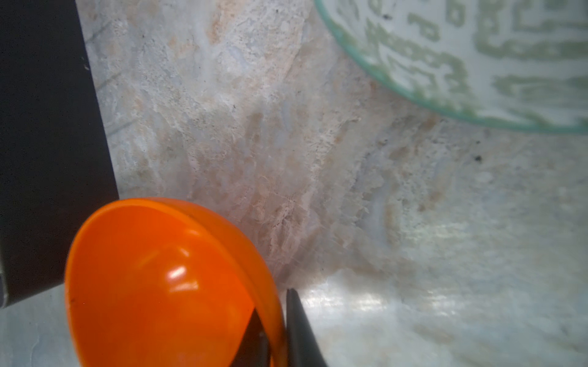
[request] I'd like to know which is nearer the camera: the spot at pixel [97, 323] or the spot at pixel [52, 322].
[reply] the spot at pixel [97, 323]
[request] how far away is the spot at pixel [184, 291] from the camera in this shot
[reply] 12.2 centimeters
[request] What distance is the spot at pixel [489, 237] from the camera at?
[reply] 9.1 centimeters
[request] What depth does the camera see the spot at pixel [78, 302] at?
[reply] 10.5 centimeters
[request] I want to know how far the spot at pixel [167, 315] is from the camera.
[reply] 12.0 centimeters
[request] Could you work out the distance between the spot at pixel [350, 220] and the spot at pixel [167, 315]?
[reply] 11.6 centimeters
[request] Tell me how far into the scene the spot at pixel [350, 220] sits, measured from the camera.
[reply] 11.0 centimeters
